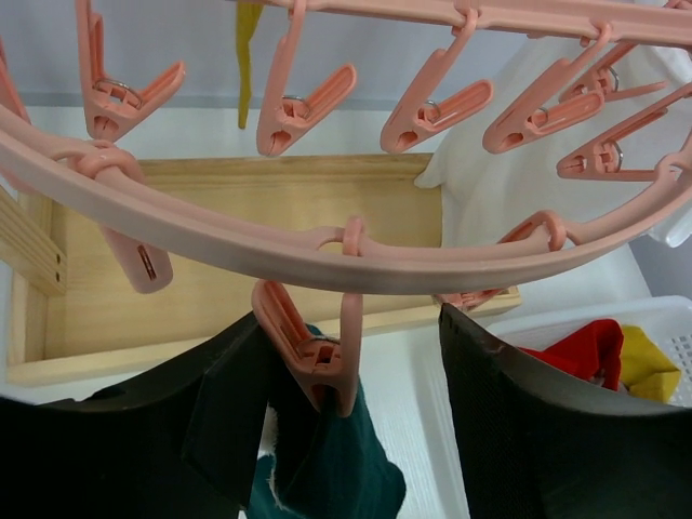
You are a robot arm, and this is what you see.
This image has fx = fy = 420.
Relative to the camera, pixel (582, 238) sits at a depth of one hundred fourteen millimetres.
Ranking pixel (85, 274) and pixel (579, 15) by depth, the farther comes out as pixel (85, 274).
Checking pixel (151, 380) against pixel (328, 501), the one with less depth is pixel (151, 380).
